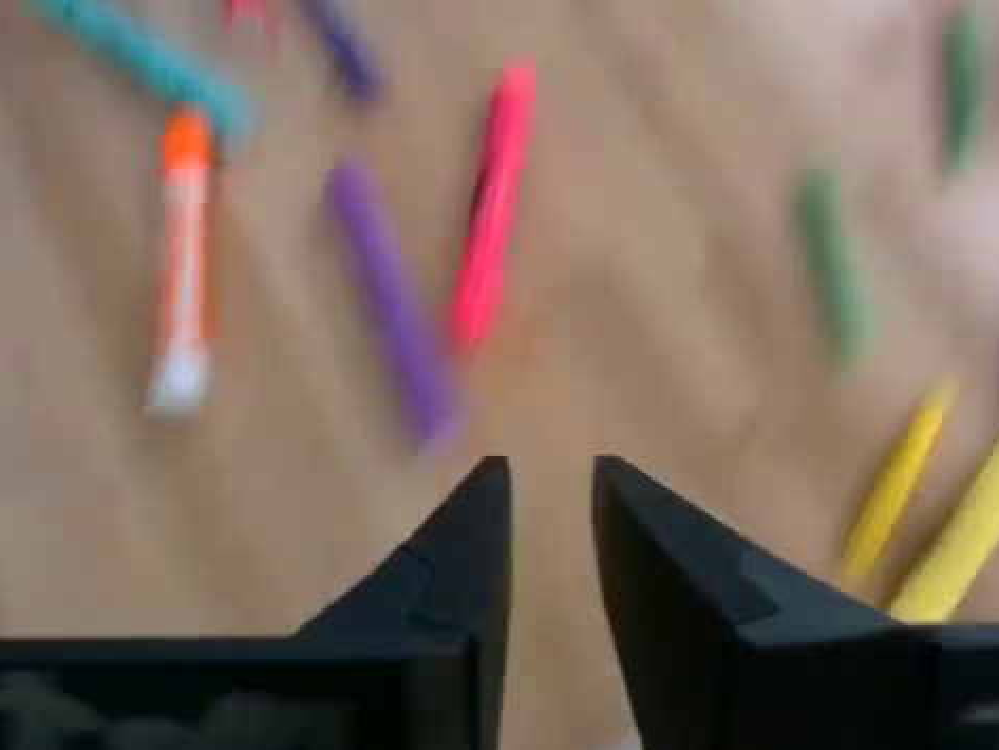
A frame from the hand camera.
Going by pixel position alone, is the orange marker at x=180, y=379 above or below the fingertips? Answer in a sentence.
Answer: In the picture, the orange marker at x=180, y=379 is above the fingertips.
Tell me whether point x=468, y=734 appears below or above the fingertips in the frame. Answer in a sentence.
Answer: In the frame, point x=468, y=734 is below the fingertips.
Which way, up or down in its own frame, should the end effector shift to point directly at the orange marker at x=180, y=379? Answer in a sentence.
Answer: Move down.
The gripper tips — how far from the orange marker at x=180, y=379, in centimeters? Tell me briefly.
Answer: Around 19.8 cm, I'd say.
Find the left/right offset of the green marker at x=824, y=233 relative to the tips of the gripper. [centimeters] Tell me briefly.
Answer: 13.3 cm right, more or less.
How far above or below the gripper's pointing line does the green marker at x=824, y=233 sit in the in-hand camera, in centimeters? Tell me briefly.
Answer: Around 0.8 cm up, I think.
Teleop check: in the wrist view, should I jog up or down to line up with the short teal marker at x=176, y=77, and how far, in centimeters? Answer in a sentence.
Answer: Shift 7.2 cm up to line up.
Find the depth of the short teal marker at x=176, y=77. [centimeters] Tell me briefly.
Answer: Looks like 29.1 cm.
